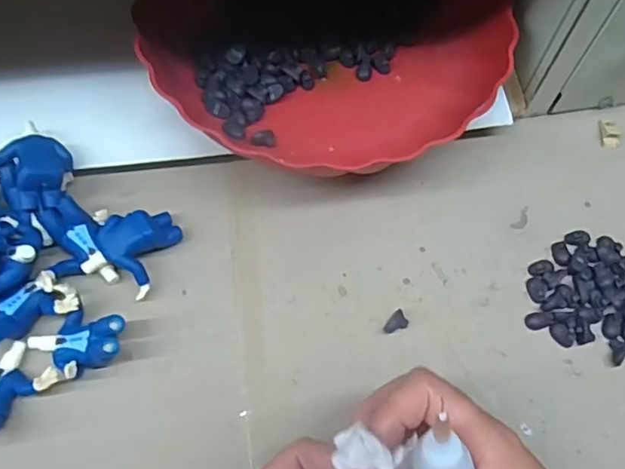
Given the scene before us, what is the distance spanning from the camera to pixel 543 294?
0.347 m

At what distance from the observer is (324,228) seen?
0.370 metres

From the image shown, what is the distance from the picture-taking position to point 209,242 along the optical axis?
36.3cm

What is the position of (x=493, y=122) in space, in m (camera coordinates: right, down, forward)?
(0.131, -0.081, 0.389)

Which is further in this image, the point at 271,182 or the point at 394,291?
the point at 271,182

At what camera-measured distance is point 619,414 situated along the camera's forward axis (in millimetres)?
321

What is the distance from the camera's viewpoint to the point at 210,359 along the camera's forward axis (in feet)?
1.096

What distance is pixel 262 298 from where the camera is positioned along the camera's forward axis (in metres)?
0.349

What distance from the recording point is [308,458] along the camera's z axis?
270 millimetres

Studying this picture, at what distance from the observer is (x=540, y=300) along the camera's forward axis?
0.347 meters

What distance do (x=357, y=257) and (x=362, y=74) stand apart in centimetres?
13.6

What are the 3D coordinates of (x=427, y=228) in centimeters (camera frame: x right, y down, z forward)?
(7.8, -0.5, 36.9)

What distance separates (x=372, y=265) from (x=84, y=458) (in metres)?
0.195

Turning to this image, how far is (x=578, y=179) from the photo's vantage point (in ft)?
1.265

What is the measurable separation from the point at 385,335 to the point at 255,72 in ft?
0.655

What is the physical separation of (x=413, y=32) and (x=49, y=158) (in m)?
0.262

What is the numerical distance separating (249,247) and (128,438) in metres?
0.128

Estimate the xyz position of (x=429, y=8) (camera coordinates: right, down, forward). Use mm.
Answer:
(87, -167, 399)

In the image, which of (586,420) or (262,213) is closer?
(586,420)

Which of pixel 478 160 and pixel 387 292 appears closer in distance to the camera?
pixel 387 292

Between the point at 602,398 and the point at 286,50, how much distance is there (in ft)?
1.011
